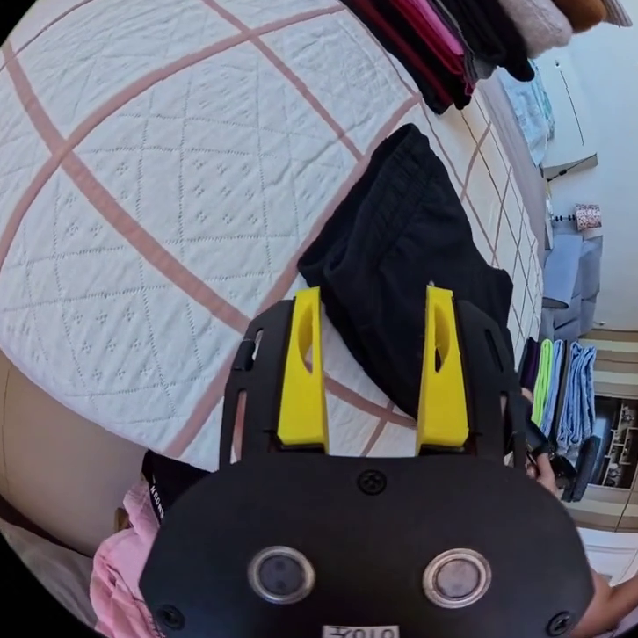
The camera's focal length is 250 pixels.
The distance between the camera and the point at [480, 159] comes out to 38.8 cm.
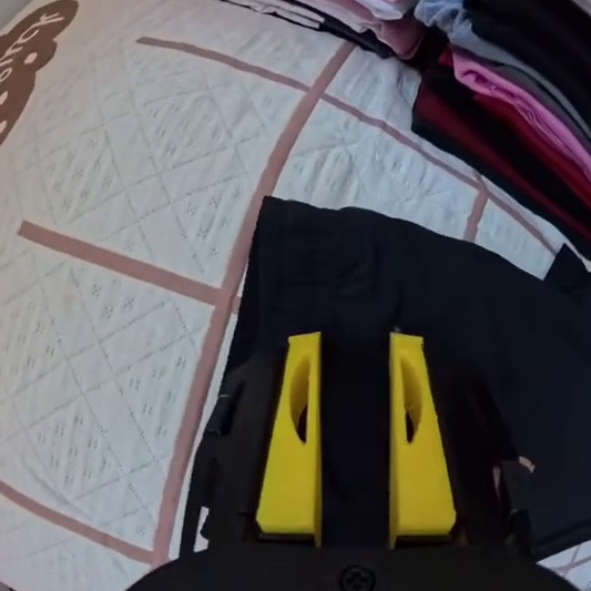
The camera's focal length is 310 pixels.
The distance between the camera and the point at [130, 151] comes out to 20.5 cm.
